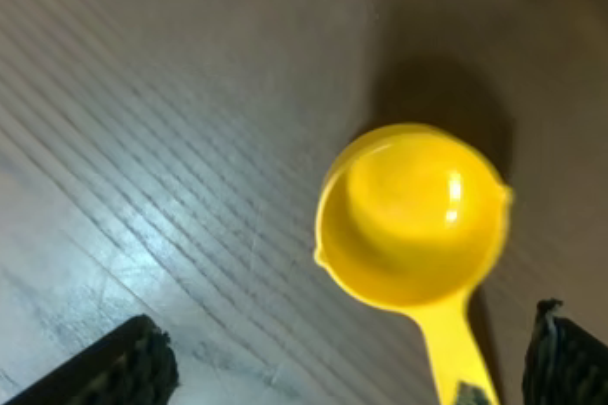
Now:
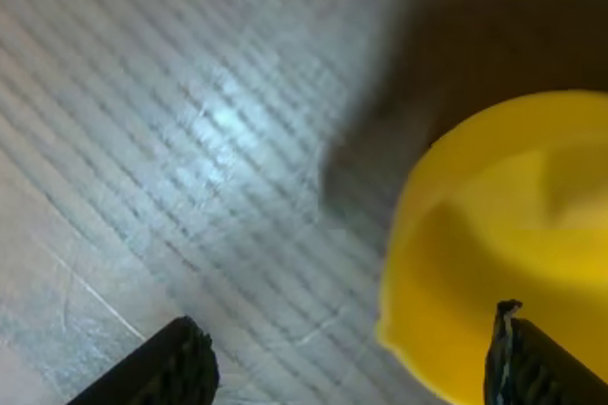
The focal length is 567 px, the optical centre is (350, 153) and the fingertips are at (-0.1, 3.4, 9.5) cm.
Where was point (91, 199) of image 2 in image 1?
[123, 218]
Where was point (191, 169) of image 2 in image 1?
[194, 193]
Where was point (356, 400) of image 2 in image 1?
[303, 342]
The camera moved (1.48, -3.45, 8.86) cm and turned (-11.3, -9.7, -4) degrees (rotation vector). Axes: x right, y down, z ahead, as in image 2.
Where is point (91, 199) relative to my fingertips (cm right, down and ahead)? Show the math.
Match in image 1: (123, 218)
Lens distortion: small
Without the rotation = (123, 218) rotated by (11.3, 9.7, 4) degrees = (229, 93)
Shift in x = 229 - 91 = 138 px
Pixels from centre = 229 - 350 = -121 px
Depth = (focal length · move right - pixels from centre · move ahead) / shift = (567 · 1.48 - (-121) · 8.86) / 138 = (839.16 - (-1072.06)) / 138 = 1911.22 / 138 = 13.8 cm
Right of the camera = (x - centre x) · depth / focal length = (91 - 350) · 13.8 / 567 = -6.3 cm
Down from the camera = (y - centre y) · depth / focal length = (199 - 153) · 13.8 / 567 = 1.1 cm
From the fingertips = (right, down, depth) - fingertips = (-6.3, 1.1, 13.8) - (-0.1, 3.4, 9.5) = (-6.2, -2.3, 4.3) cm
Between the fingers? no
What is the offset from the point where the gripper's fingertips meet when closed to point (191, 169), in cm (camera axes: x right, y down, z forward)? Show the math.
Match in image 1: (194, 193)
Lens distortion: small
Without the rotation = (194, 193) rotated by (11.3, 9.7, 4) degrees = (295, 74)
Shift in x = 295 - 191 = 104 px
Pixels from centre = 295 - 350 = -55 px
Depth = (focal length · move right - pixels from centre · move ahead) / shift = (567 · 1.48 - (-55) · 8.86) / 104 = (839.16 - (-487.3)) / 104 = 1326.46 / 104 = 12.8 cm
Right of the camera = (x - centre x) · depth / focal length = (191 - 350) · 12.8 / 567 = -3.6 cm
Down from the camera = (y - centre y) · depth / focal length = (169 - 153) · 12.8 / 567 = 0.4 cm
From the fingertips = (right, down, depth) - fingertips = (-3.6, 0.4, 12.8) - (-0.1, 3.4, 9.5) = (-3.5, -3.0, 3.3) cm
Between the fingers? no
